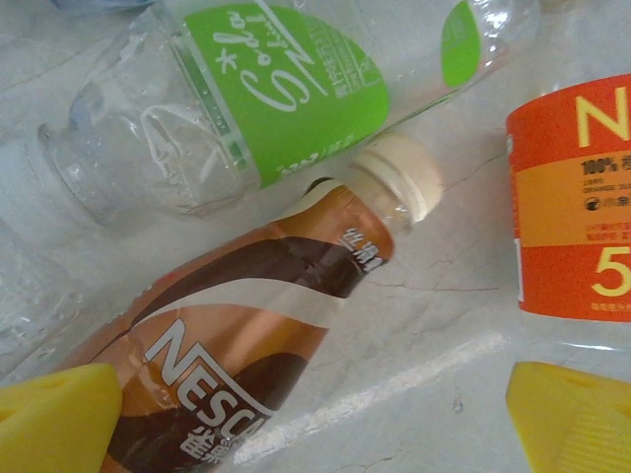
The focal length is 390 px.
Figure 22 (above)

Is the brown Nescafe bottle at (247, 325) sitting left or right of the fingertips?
left
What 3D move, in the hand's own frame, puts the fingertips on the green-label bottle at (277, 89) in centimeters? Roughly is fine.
left: 1, up: 6, forward: 3
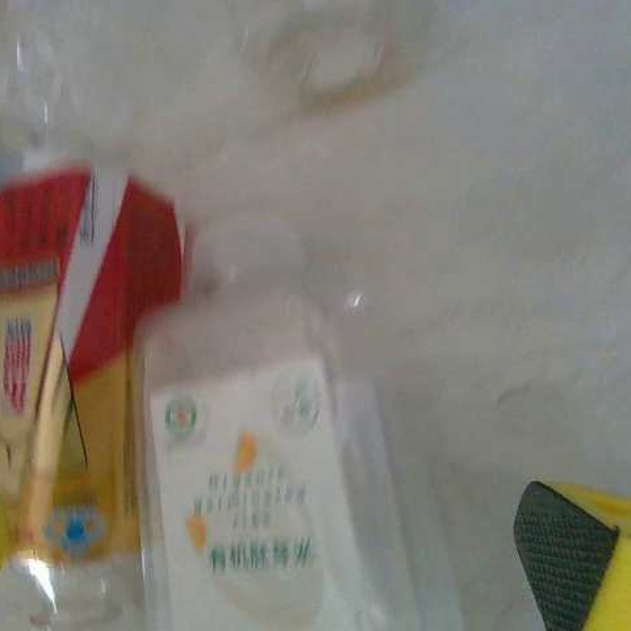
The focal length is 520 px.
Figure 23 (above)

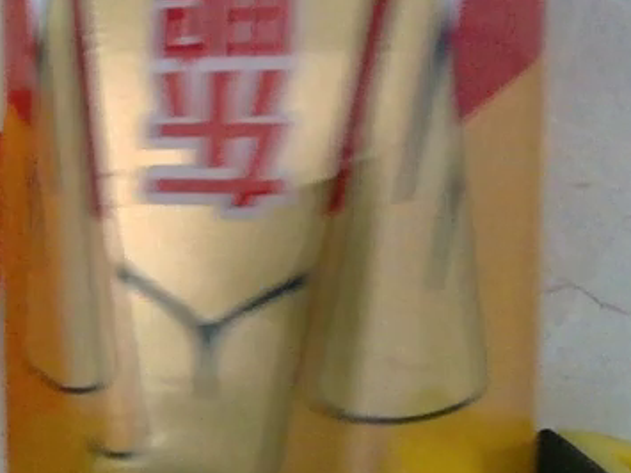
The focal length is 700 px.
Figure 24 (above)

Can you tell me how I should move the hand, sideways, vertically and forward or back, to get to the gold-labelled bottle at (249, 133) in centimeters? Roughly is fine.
right: 0, up: 5, back: 1
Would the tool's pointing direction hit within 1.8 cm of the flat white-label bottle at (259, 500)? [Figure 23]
no
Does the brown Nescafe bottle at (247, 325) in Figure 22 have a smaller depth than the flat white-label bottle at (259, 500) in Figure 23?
yes
